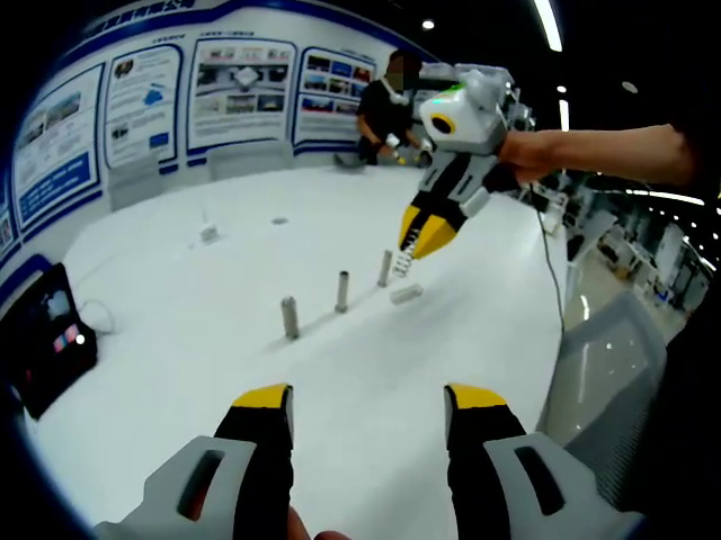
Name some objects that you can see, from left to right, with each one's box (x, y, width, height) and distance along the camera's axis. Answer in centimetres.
gray chair: [206, 141, 88, 40]; 88.9 cm
metal cylinder: [282, 296, 18, 44]; 23.3 cm
wall poster: [293, 47, 82, 98]; 183.1 cm
metal cylinder: [335, 271, 14, 42]; 30.1 cm
metal cylinder: [377, 250, 15, 38]; 35.9 cm
metal cylinder: [390, 284, 34, 21]; 33.8 cm

